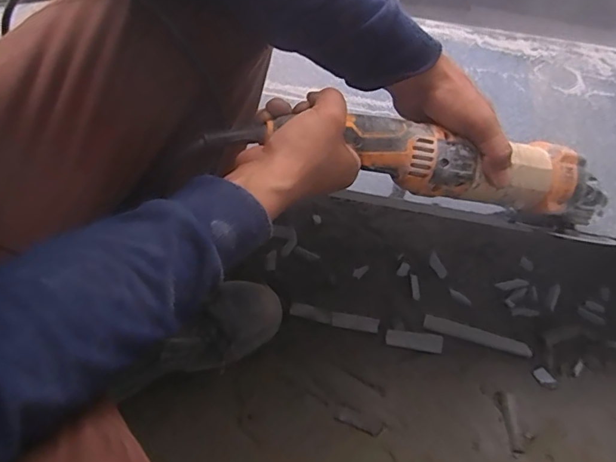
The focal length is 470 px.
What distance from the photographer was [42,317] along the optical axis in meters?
0.23

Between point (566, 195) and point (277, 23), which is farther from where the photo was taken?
point (566, 195)

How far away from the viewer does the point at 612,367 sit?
0.64m

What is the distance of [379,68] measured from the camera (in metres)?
0.42

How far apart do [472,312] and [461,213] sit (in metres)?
0.20

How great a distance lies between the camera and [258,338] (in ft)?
2.02

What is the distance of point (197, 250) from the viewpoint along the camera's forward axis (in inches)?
11.81

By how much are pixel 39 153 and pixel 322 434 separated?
1.483 ft

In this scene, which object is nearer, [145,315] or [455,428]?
[145,315]

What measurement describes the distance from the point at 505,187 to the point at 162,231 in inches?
12.47

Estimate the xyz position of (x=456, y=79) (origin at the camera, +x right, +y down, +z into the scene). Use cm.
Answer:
(13.2, -13.5, 42.3)

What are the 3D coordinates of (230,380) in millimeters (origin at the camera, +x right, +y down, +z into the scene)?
(-104, 199, 629)

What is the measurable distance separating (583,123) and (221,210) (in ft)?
1.80

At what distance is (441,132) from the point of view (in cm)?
43.6

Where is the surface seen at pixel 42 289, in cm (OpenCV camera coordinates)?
(-13.7, 3.0, 24.4)

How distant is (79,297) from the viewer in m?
0.25

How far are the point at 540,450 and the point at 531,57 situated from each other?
551 mm

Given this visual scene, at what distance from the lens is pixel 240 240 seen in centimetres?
32.0

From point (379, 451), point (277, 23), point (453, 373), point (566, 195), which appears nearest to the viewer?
point (277, 23)

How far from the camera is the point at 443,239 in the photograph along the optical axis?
2.532 ft

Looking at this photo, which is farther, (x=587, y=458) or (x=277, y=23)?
(x=587, y=458)

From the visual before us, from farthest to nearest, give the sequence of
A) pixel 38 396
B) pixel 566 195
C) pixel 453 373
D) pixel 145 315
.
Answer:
1. pixel 453 373
2. pixel 566 195
3. pixel 145 315
4. pixel 38 396

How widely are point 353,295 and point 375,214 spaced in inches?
6.41
